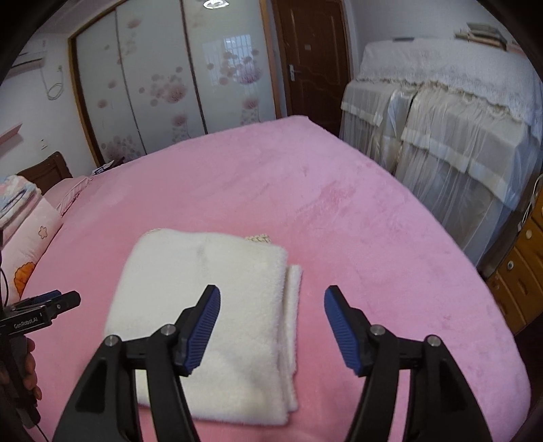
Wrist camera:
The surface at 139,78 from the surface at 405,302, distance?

235.4cm

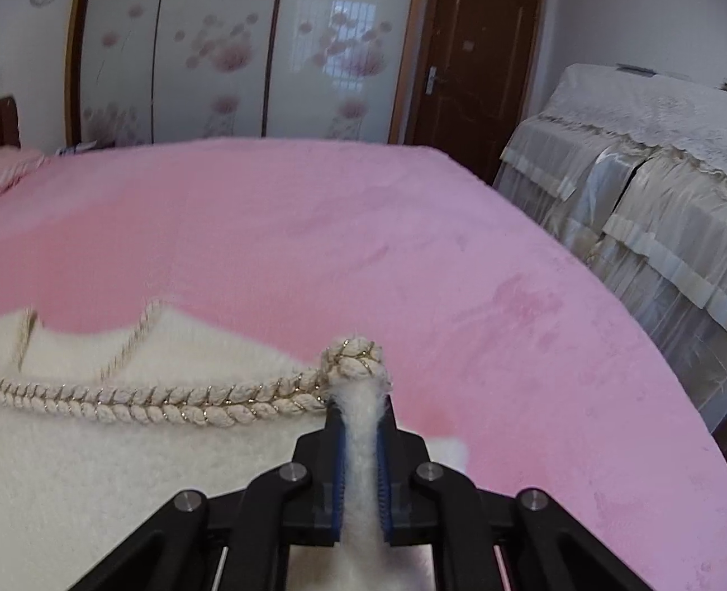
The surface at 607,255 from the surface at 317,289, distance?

91.3cm

